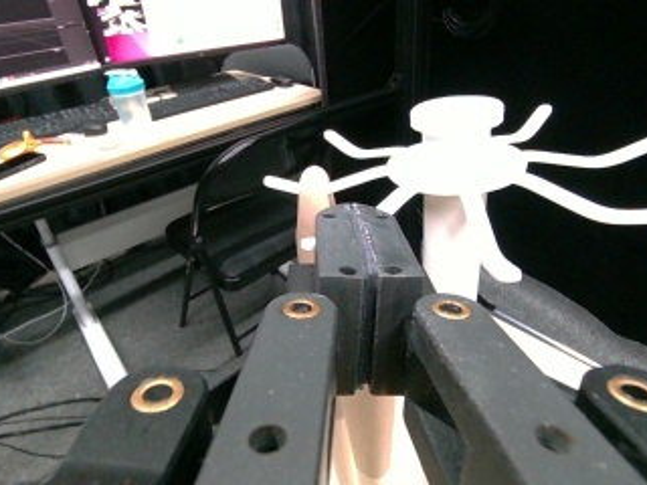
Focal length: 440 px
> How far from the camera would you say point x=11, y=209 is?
831 mm
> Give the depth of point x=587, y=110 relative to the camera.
1111 mm
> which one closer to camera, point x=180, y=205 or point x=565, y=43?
Point x=565, y=43
